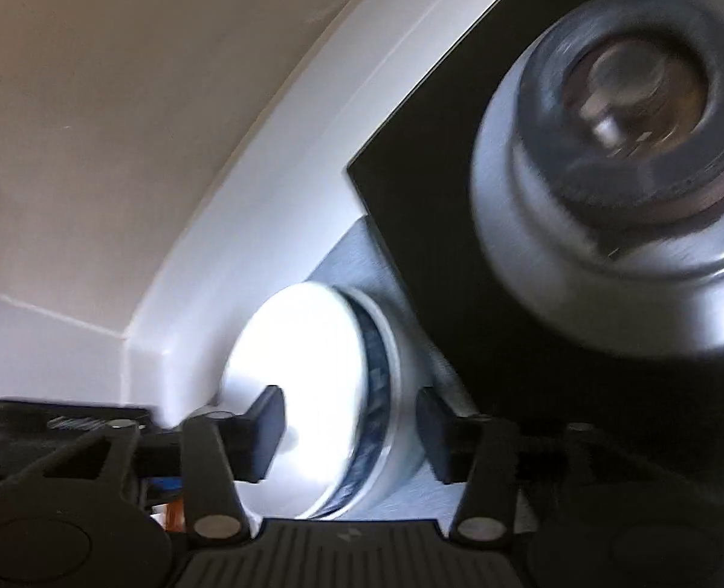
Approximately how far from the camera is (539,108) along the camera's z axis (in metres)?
0.170

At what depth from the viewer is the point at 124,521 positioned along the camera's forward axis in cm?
5.1

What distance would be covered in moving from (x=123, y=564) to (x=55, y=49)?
0.394 meters

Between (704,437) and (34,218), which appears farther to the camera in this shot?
(34,218)

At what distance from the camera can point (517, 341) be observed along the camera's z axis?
7.53 inches

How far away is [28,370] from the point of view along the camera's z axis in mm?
398

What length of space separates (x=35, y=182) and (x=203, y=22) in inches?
8.84

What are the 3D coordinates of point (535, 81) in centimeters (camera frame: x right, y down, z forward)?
(7.9, -9.5, 17.5)

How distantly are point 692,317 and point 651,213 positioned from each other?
4.2 centimetres

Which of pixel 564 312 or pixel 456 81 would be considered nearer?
pixel 564 312

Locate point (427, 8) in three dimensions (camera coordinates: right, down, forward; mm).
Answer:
(57, -242, 322)

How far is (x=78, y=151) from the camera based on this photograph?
0.339 m

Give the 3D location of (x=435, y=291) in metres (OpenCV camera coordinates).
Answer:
(0.039, -0.001, 0.236)

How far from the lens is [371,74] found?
35.7cm

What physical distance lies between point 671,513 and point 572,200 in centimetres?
12.7

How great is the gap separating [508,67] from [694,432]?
226mm

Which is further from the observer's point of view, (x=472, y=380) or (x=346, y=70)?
(x=346, y=70)

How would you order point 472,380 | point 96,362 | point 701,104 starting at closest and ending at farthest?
point 701,104 < point 472,380 < point 96,362

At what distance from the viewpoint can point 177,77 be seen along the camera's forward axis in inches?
12.79

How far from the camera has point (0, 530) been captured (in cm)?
4.1

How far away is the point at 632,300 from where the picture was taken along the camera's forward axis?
15.1 centimetres

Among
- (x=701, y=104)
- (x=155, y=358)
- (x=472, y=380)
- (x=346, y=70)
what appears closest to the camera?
(x=701, y=104)

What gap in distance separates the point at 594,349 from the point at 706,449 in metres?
0.063
